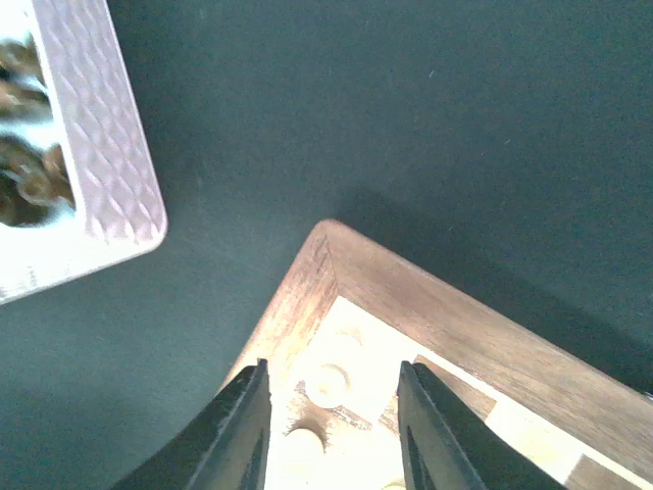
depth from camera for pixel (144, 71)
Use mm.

roughly 184 mm

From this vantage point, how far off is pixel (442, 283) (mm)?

roughly 137 mm

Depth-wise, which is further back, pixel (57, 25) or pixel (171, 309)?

pixel (171, 309)

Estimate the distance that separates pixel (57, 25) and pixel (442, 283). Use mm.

roughly 168 mm

